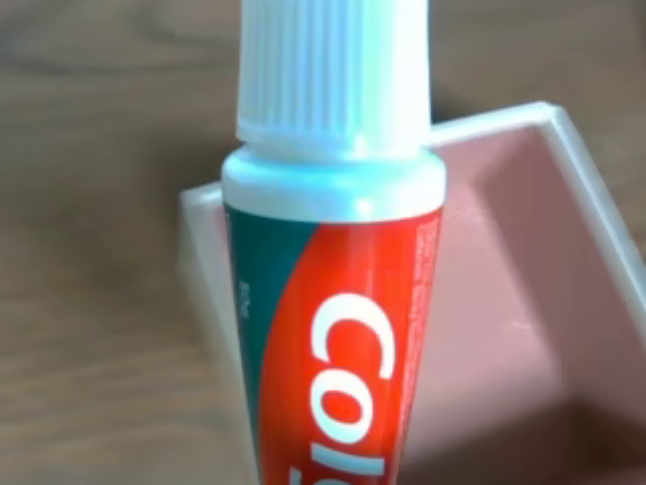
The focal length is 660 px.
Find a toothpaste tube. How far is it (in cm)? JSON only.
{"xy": [333, 176], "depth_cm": 5.6}
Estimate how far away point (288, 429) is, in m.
0.06
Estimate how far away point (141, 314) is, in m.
0.35
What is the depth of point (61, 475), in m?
0.32
